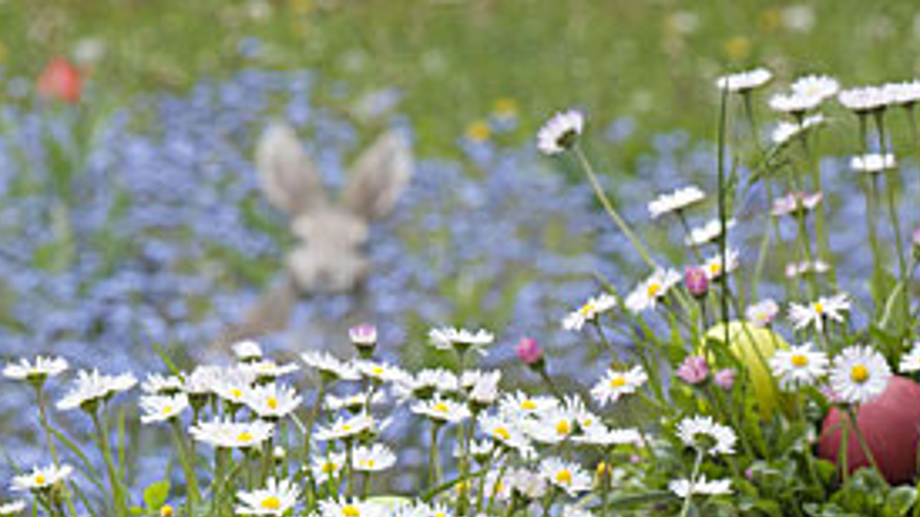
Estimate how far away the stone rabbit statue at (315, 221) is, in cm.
443.4
